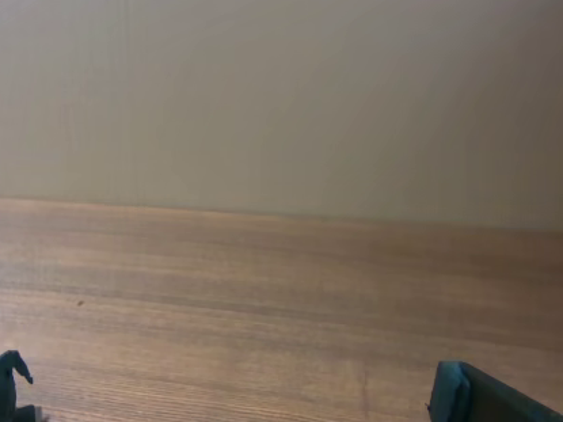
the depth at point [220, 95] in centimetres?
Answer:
About 57.9 centimetres from the camera.
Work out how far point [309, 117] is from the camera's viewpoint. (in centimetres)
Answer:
I'd estimate 58.9 centimetres.
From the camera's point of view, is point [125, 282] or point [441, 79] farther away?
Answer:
Probably point [441, 79].
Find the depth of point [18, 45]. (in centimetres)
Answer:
I'd estimate 55.5 centimetres.
